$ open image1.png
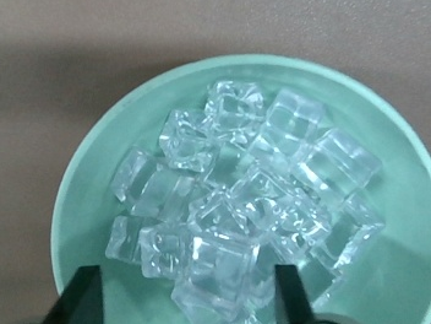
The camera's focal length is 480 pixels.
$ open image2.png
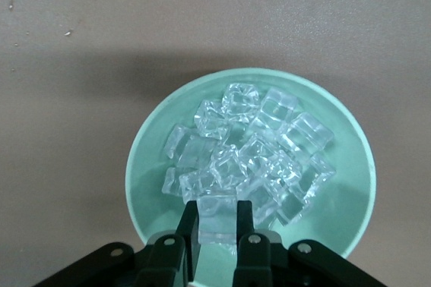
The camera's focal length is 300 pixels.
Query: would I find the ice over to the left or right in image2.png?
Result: Right.
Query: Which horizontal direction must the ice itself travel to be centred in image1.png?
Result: Left.
